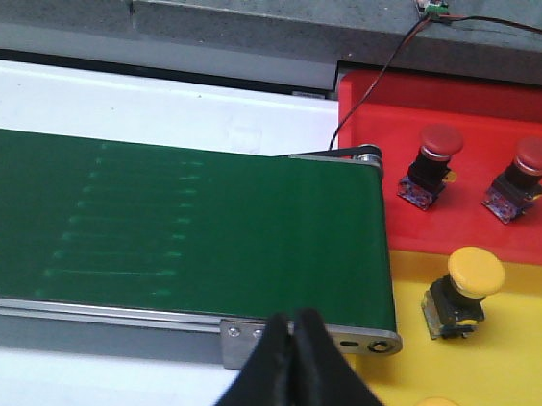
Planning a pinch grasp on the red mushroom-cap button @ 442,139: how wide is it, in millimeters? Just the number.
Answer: 35
